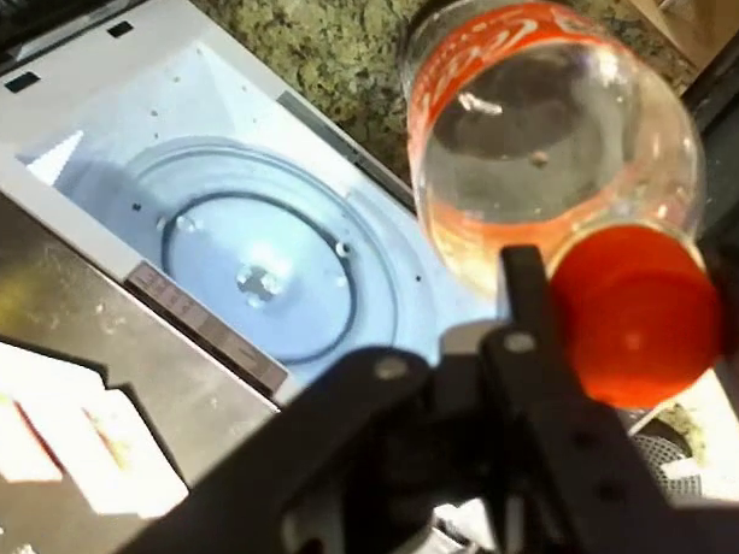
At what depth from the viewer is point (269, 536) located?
9.2cm

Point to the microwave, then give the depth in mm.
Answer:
(93, 278), 470 mm

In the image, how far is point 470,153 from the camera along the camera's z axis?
0.215 meters

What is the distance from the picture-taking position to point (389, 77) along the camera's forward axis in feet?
2.248

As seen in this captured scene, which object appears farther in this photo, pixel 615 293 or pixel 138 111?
pixel 138 111

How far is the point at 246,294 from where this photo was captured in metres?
0.743

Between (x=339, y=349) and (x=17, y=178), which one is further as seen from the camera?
(x=339, y=349)

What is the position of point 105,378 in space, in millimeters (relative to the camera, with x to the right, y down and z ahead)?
(-142, 54, 505)

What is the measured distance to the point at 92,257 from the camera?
18.41 inches

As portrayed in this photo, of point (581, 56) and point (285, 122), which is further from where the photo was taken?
point (285, 122)

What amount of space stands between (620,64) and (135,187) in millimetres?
572

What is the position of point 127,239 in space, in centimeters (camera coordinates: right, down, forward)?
(-19.3, -3.2, 74.0)

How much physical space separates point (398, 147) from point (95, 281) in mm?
313

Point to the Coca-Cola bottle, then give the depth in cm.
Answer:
(538, 135), 20.6 cm

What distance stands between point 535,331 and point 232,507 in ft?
0.183

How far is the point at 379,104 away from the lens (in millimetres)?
700

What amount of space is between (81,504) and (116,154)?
0.276 m

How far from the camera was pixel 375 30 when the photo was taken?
0.669m

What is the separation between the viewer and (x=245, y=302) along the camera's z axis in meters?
0.747
